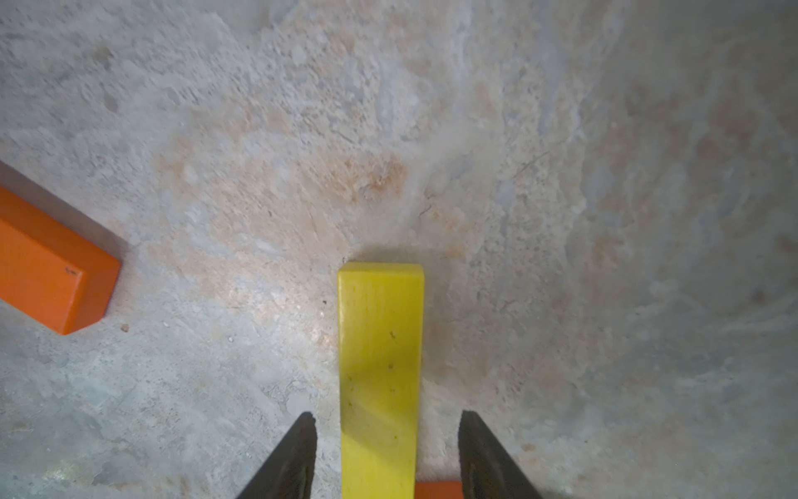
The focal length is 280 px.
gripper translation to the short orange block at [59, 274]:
120 millimeters left; 40 millimeters up; 26 millimeters forward.
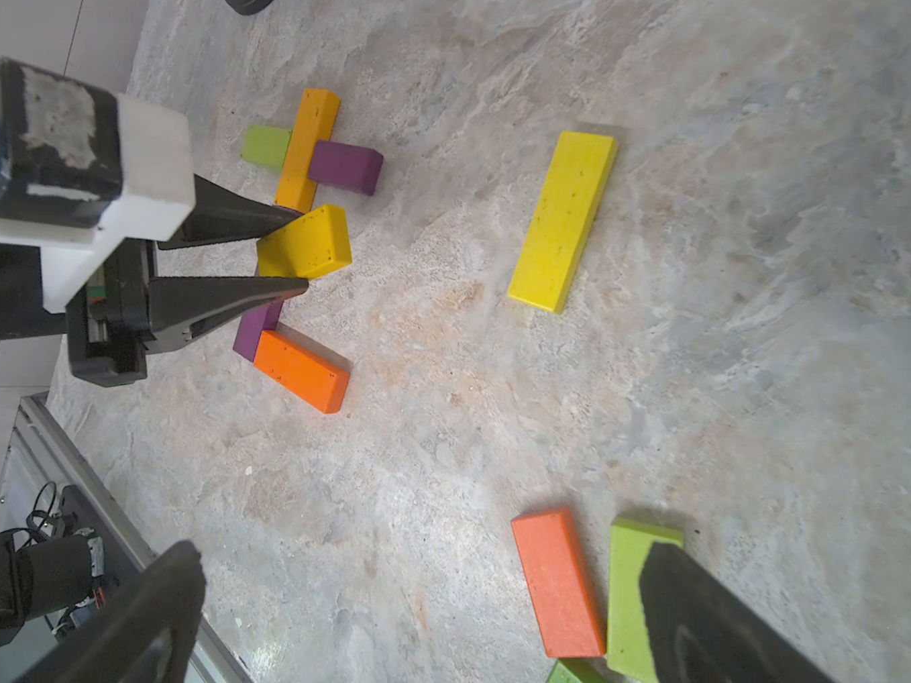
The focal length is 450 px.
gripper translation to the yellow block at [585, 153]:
86 millimeters right; 47 millimeters up; 189 millimeters forward.
